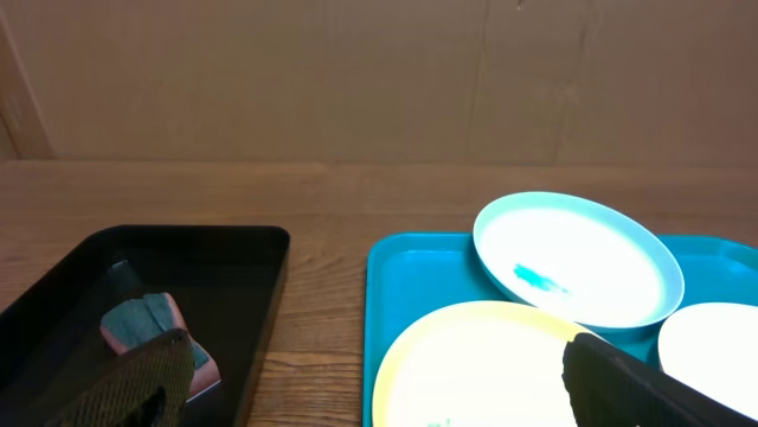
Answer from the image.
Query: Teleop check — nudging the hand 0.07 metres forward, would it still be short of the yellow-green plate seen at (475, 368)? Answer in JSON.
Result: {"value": true}
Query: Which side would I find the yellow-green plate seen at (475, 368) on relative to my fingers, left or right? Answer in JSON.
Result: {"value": "right"}
